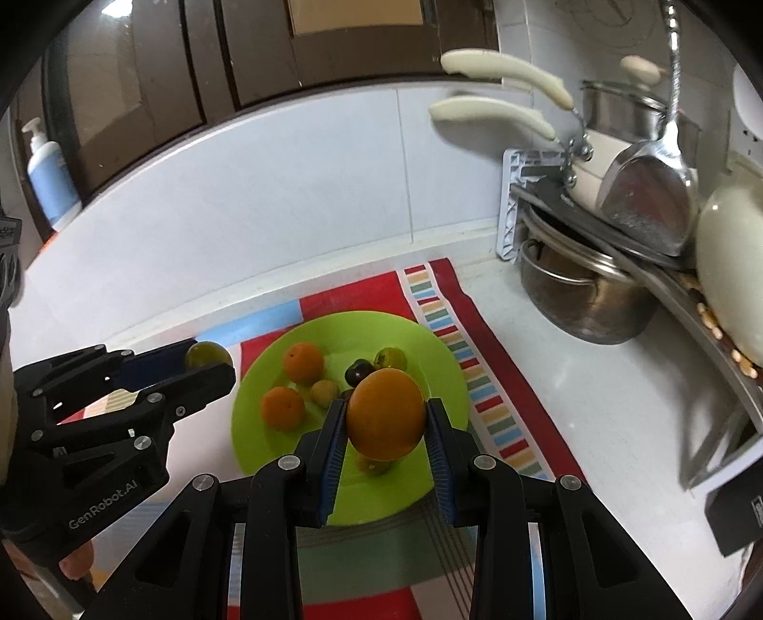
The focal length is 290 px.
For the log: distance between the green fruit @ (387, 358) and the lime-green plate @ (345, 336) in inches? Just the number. 2.7
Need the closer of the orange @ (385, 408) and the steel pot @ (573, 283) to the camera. orange
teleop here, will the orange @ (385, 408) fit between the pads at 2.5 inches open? Yes.
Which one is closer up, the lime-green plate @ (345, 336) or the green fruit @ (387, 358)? green fruit
